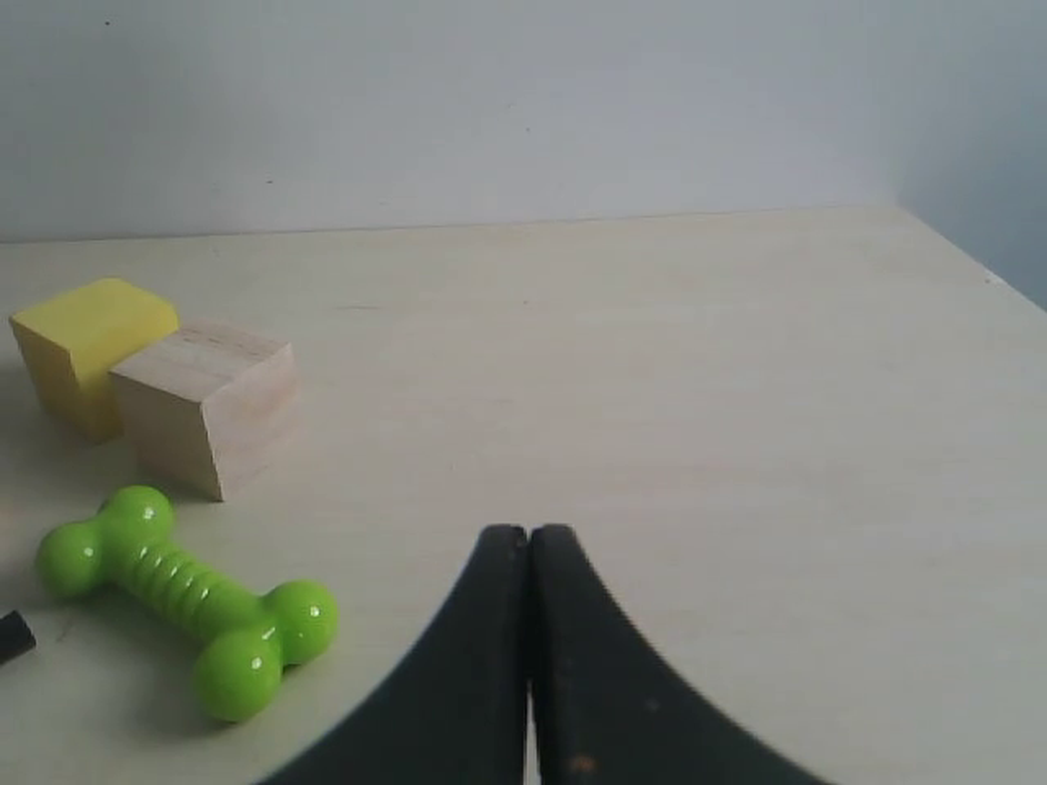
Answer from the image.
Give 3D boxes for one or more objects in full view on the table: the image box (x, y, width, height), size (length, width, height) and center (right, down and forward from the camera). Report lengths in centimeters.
1. green bone toy: [36, 486, 301, 235], [12.2, 5.3, 2.9], [-13.3, 8.3, 32.7] cm

